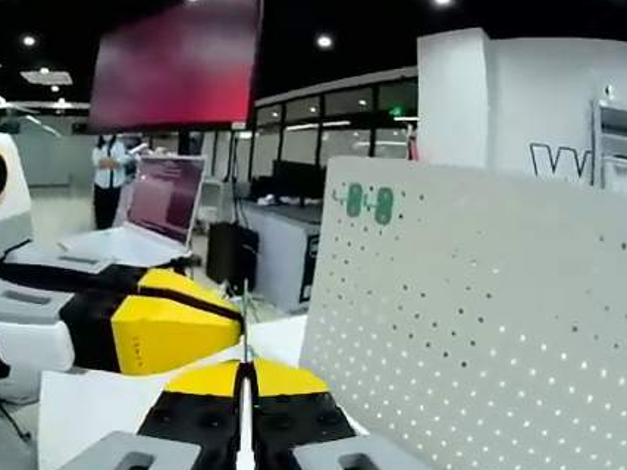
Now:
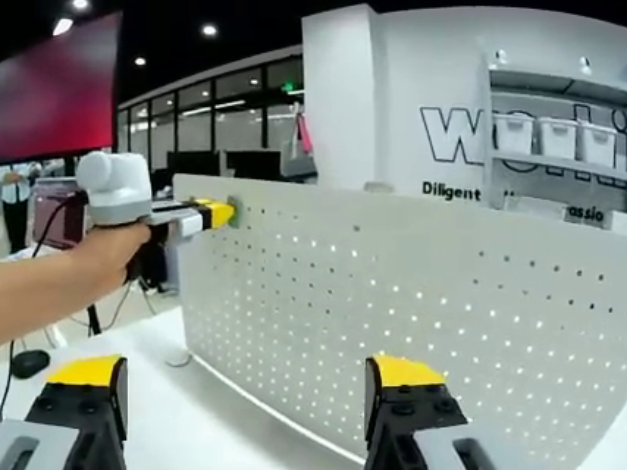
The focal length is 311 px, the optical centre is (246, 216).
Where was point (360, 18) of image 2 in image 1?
[475, 42]
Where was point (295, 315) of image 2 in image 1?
[479, 341]
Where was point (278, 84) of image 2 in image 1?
[387, 107]
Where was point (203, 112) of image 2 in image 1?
[310, 128]
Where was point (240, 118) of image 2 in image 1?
[345, 139]
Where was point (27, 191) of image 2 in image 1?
[121, 179]
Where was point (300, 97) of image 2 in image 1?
[411, 121]
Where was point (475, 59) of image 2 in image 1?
[583, 95]
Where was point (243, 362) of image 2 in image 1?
[380, 394]
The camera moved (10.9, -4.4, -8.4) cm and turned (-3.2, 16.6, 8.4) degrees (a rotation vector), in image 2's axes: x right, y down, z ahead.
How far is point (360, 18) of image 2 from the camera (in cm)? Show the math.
Same point in image 1: (475, 42)
Lens distortion: too large to triangulate
Depth ≈ 217.6 cm
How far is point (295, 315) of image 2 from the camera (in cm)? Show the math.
Same point in image 1: (479, 341)
Lens distortion: too large to triangulate
Depth ≈ 37.4 cm
